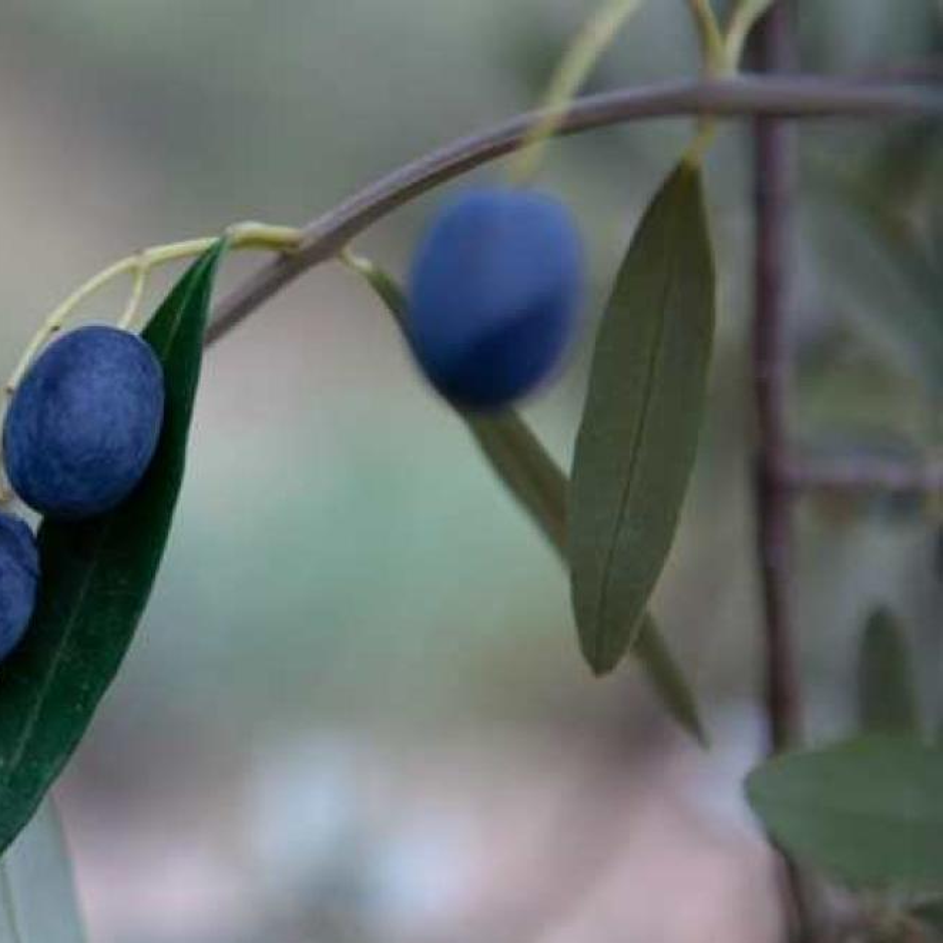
Input: How far back from the lens is the olive leaf at (x=80, y=610) in millimetres?
Output: 273 millimeters
Input: Along its longest axis, how long is the pale green leaf at (x=640, y=420) in millimetres?
Output: 43 millimeters
